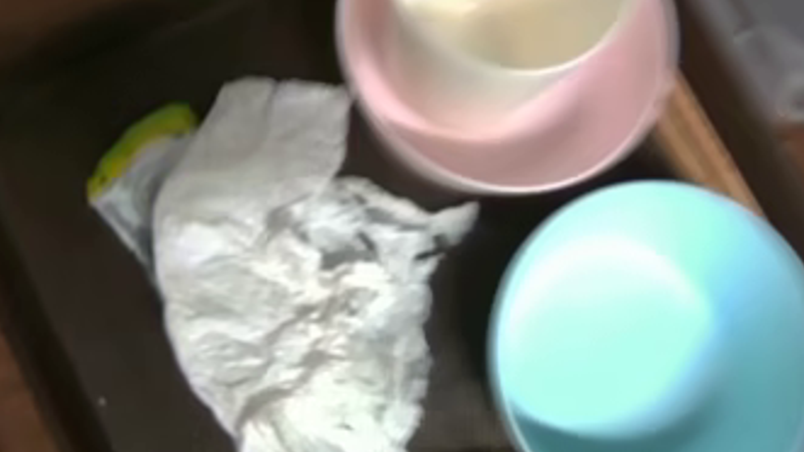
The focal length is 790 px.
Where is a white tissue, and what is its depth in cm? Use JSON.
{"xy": [299, 253], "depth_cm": 28.4}
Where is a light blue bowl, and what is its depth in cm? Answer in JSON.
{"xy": [661, 331], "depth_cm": 31.4}
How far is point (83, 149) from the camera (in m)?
0.30
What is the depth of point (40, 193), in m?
0.30
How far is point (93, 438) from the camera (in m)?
0.29
